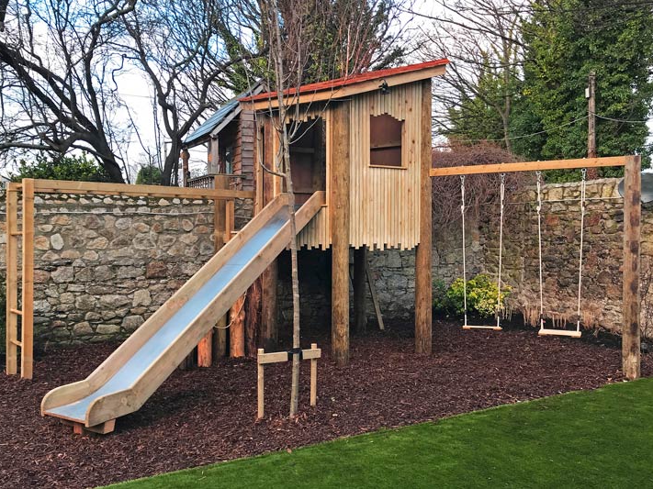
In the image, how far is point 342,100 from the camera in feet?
23.0

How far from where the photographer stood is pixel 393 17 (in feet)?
52.3

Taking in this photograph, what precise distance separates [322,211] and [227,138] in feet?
19.1

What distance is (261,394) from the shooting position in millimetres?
5170

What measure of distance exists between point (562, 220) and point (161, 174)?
42.4 feet

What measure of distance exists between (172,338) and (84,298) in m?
2.80

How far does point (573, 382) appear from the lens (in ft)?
22.1

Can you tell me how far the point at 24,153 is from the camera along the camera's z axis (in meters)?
14.9

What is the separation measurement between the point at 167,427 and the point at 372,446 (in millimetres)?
1831

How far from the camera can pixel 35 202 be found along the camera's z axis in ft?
24.8

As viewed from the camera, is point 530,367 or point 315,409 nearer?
point 315,409

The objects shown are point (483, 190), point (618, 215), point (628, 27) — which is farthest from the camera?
point (628, 27)

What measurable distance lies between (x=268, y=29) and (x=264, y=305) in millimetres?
3652

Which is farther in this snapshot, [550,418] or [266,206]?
[266,206]

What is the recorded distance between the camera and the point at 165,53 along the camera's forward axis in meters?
17.4

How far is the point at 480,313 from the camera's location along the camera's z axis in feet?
34.9

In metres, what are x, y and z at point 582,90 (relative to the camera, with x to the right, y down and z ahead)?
(7.14, -4.30, 15.92)

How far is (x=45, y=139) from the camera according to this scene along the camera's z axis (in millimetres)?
14803

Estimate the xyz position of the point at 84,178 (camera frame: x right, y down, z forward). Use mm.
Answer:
(-5591, -1530, 13190)

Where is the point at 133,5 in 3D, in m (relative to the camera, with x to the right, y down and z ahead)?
(-5.22, -6.46, 15.42)

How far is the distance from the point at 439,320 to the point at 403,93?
4.74 meters

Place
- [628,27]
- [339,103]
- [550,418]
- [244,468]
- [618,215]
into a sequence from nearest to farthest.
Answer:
[244,468]
[550,418]
[339,103]
[618,215]
[628,27]

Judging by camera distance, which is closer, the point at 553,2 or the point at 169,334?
the point at 169,334
